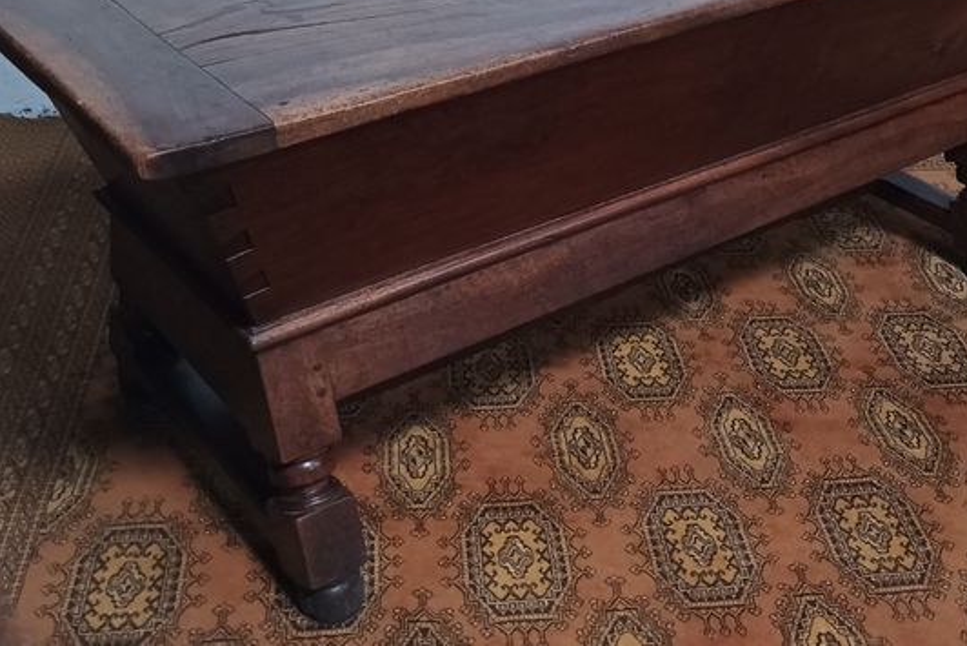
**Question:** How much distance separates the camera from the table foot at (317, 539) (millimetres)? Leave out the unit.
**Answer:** 2375

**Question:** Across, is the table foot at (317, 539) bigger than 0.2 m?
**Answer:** No

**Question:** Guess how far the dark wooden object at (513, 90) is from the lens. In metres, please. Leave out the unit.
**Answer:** 2.258

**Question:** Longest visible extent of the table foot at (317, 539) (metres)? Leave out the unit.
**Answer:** 0.219

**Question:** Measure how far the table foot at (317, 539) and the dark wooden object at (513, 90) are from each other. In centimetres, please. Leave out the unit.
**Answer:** 65.3

